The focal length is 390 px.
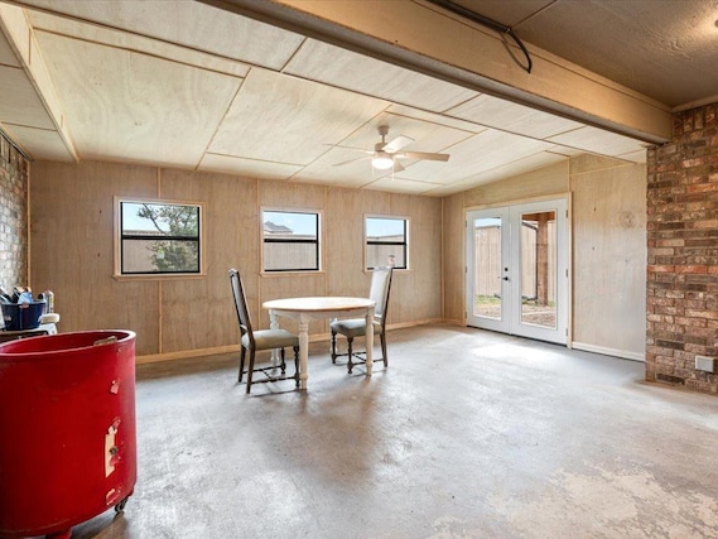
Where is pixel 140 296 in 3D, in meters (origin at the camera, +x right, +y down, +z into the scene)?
(-2.58, 0.31, 4.57)

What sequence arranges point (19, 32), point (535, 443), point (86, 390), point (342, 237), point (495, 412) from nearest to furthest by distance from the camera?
point (86, 390)
point (19, 32)
point (535, 443)
point (495, 412)
point (342, 237)

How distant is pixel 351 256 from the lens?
20.0 ft

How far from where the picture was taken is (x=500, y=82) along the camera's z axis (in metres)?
2.40

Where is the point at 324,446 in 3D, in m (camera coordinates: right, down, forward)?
(-0.22, 1.15, 2.51)

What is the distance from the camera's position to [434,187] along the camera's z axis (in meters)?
6.32

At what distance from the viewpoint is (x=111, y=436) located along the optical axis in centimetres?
173

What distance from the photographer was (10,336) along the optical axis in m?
2.36

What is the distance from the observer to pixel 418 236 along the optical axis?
22.7 ft

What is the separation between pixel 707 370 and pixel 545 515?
2635 millimetres

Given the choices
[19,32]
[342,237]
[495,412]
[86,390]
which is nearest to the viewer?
[86,390]

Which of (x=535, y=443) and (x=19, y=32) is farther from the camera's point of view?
(x=535, y=443)

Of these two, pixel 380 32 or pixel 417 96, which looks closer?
pixel 380 32

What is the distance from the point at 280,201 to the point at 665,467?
4811mm

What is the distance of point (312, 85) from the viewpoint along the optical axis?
9.29ft

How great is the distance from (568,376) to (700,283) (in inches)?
55.4

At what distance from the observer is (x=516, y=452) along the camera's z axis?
2.41 metres

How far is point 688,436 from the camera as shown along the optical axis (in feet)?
8.54

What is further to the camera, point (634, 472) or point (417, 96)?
point (417, 96)

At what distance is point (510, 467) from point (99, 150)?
465cm

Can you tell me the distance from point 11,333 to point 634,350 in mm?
5778

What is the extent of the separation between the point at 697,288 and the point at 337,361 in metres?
3.55

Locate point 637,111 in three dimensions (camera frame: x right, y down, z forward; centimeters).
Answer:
(235, -133, 325)
